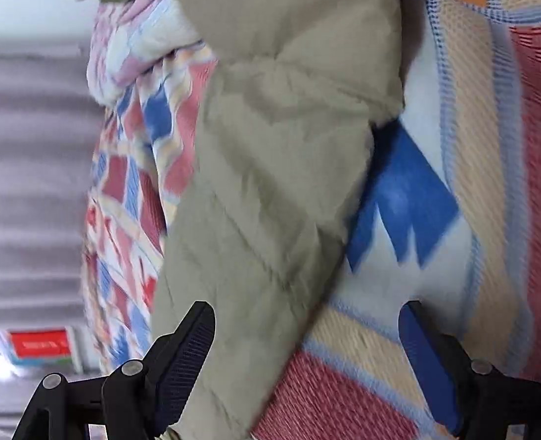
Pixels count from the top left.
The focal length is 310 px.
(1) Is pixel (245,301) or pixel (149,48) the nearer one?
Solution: pixel (245,301)
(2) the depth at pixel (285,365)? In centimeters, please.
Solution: 15
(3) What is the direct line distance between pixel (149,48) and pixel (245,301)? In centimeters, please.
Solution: 33
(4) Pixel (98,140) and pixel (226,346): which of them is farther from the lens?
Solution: pixel (98,140)
